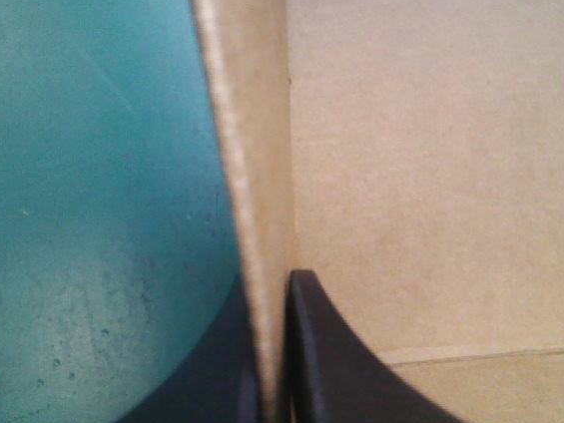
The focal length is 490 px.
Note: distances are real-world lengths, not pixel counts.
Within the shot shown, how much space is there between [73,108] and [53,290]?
0.315 feet

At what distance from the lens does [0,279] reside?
0.26m

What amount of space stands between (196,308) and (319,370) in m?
0.19

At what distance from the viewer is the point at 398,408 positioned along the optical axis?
67mm

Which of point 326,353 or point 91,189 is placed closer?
point 326,353

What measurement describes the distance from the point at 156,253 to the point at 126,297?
0.03 metres

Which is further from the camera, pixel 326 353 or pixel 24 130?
pixel 24 130

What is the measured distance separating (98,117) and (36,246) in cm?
7.5

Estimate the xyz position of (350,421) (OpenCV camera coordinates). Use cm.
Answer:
(0.8, 2.6, 6.3)

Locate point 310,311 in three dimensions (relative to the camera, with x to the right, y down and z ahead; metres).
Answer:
(0.005, 0.019, 0.096)

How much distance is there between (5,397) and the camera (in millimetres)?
261

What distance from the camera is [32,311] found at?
259mm

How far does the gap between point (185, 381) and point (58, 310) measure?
0.21 m

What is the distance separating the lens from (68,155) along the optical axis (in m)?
0.26

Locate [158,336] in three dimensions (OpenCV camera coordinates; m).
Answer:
(-0.064, 0.064, 0.259)

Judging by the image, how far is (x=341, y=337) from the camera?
0.287ft

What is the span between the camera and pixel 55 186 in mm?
259

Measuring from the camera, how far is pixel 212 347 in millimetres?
85

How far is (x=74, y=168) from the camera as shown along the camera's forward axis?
0.848 feet

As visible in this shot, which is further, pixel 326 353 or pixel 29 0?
pixel 29 0

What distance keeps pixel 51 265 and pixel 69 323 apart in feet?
0.10
